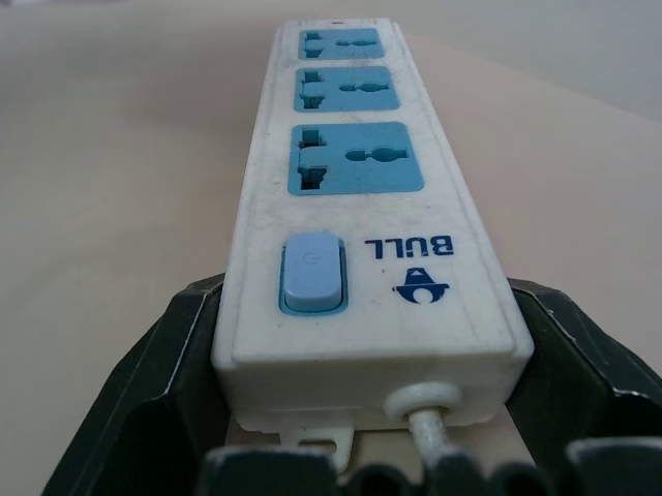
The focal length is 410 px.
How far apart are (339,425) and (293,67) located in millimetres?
123

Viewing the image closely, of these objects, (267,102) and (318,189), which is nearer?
(318,189)

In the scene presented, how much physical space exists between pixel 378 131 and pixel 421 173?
2.1 cm

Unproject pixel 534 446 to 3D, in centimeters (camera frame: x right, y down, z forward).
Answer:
(3.6, 3.4, 6.9)

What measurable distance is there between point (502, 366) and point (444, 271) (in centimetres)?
1.9

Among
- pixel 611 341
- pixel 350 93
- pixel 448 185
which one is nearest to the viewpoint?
pixel 611 341

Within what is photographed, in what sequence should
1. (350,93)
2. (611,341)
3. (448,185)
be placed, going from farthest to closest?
(350,93), (448,185), (611,341)

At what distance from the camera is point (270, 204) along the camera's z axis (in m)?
0.09

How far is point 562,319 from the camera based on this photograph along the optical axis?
0.07 m

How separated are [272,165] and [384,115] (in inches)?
1.55

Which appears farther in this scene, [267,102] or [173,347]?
[267,102]

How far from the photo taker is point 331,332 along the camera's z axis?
69 mm

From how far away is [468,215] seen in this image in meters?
0.09

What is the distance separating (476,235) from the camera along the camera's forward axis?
3.28 inches

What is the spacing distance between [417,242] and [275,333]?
34mm

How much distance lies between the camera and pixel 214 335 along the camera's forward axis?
0.230 ft

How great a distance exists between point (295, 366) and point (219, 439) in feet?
0.07

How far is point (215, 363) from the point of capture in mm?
67

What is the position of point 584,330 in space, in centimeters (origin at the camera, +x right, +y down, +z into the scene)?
(4.2, 1.3, 6.5)

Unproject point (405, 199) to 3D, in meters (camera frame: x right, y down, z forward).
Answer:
(0.018, -0.011, 0.092)

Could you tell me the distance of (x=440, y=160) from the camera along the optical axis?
0.10 m

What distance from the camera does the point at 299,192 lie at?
3.77 inches

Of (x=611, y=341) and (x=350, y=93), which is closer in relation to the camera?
(x=611, y=341)
